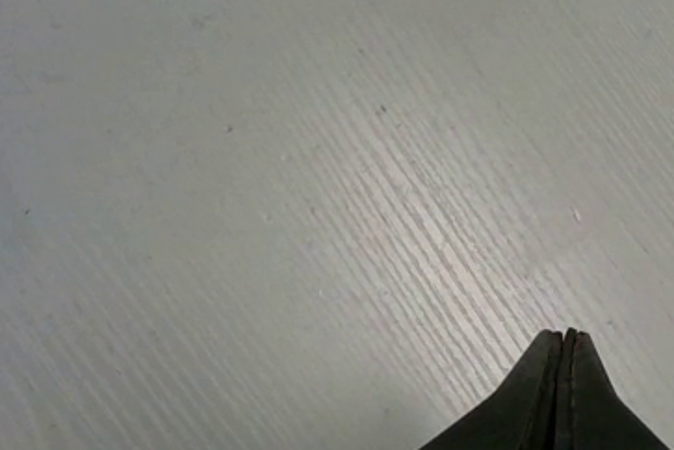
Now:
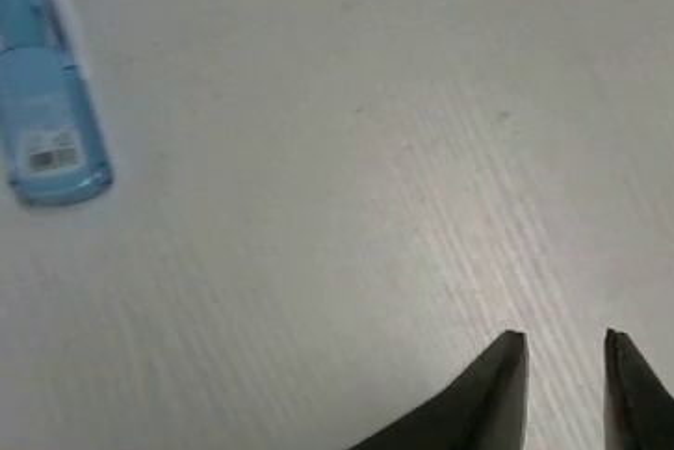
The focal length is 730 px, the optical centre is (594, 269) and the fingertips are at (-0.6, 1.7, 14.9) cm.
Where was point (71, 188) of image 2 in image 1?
out of view
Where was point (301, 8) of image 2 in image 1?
[149, 32]
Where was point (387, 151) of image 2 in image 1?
[268, 167]
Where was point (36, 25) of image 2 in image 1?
out of view
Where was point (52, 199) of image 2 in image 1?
out of view
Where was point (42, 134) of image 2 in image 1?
out of view
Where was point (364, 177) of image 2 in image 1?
[250, 198]
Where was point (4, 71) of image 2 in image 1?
out of view
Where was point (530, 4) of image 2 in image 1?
out of view
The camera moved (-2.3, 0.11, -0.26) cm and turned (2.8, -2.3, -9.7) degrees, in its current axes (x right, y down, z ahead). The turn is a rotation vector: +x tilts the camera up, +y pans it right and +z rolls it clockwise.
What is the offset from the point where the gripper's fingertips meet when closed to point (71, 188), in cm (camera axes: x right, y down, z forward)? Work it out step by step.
In image 1: out of view, so can't triangulate
Depth ≈ 22.7 cm
Right of the camera ≈ -16.5 cm
Down from the camera ≈ -2.6 cm
From the fingertips = (right, down, depth) − fingertips = (-16.5, -2.6, 22.7) − (-0.6, 1.7, 14.9) = (-15.9, -4.3, 7.8) cm
Is that point where the fingertips would close? no
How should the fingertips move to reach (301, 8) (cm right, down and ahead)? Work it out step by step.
In image 1: (149, 32)
Lens distortion: small
Without the rotation = (149, 32) rotated by (-2.8, 2.3, 9.7) degrees = (236, 9)
Disparity in x = 236 − 301 = -65 px
Pixels from centre = 236 − 594 = -358 px
Depth = (focal length × move right − pixels from centre × move ahead) ÷ disparity = (730 × (-2.3) − (-358) × (-0.26)) ÷ (-65) = (-1679 − 93.08) ÷ (-65) = -1772.08 ÷ (-65) = 27.3 cm
Right of the camera = (x − centre x) × depth ÷ focal length = (301 − 594) × 27.3 ÷ 730 = -11.0 cm
Down from the camera = (y − centre y) × depth ÷ focal length = (8 − 269) × 27.3 ÷ 730 = -9.8 cm
From the fingertips = (right, down, depth) − fingertips = (-11.0, -9.8, 27.3) − (-0.6, 1.7, 14.9) = (-10.4, -11.5, 12.4) cm
Is that point where the fingertips would close? no
